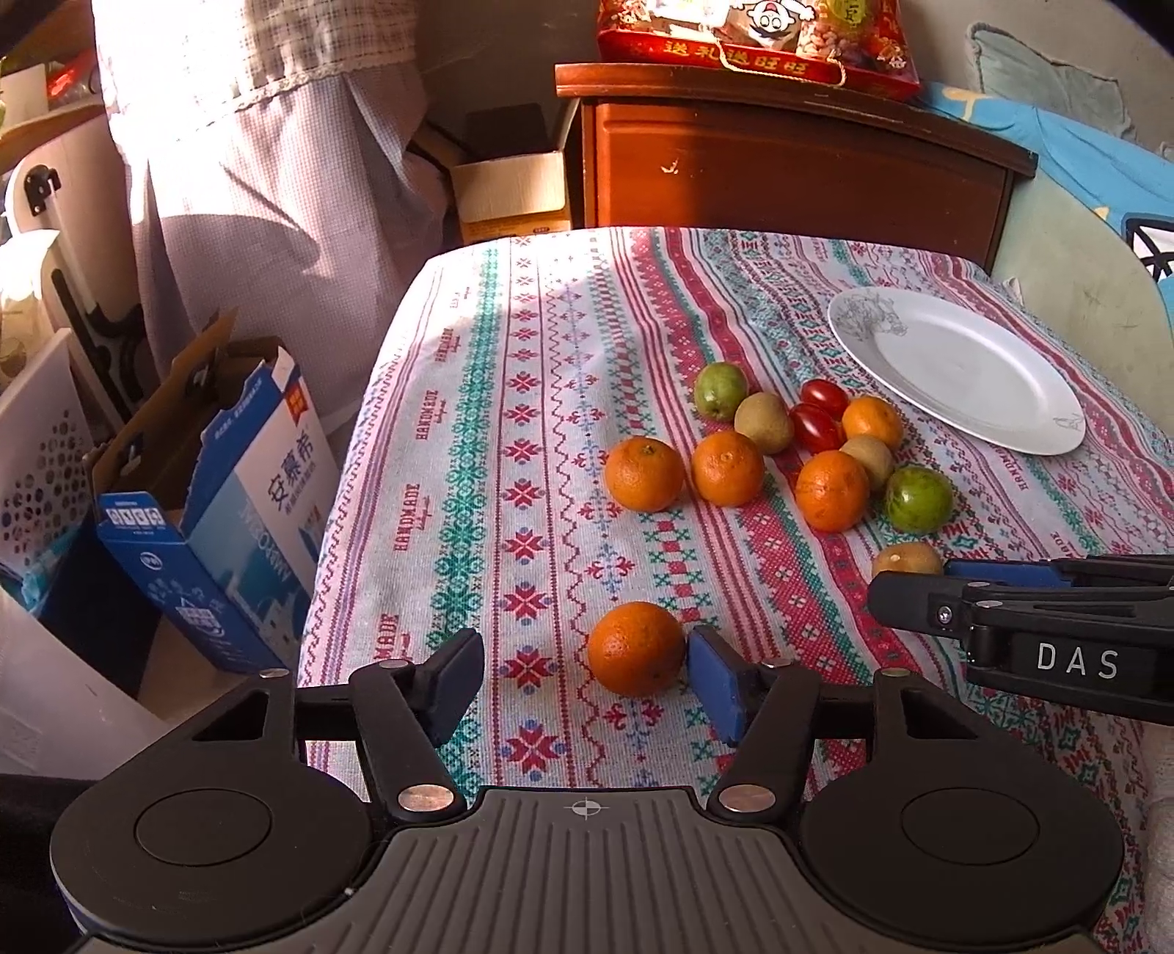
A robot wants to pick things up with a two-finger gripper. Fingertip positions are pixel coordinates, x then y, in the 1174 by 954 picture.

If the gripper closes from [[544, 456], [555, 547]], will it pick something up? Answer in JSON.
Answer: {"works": false, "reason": "misses"}

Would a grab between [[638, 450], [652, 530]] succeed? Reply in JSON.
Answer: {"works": true}

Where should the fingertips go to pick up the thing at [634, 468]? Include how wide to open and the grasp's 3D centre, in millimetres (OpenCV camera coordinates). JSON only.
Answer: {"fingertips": [[609, 436], [639, 554]], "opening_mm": 68, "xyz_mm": [14, -7, 224]}

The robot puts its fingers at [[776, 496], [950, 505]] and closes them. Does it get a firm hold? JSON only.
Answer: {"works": true}

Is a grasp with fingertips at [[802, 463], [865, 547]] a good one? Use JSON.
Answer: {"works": true}

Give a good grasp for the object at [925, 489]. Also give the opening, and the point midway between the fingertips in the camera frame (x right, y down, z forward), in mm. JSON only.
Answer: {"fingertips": [[779, 475], [959, 526]], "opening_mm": 89, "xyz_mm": [124, -3, 215]}

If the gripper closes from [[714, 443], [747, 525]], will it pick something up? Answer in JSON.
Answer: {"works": true}

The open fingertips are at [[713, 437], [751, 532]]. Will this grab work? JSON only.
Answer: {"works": true}

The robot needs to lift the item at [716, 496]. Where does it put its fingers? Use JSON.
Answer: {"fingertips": [[703, 434], [751, 538]]}

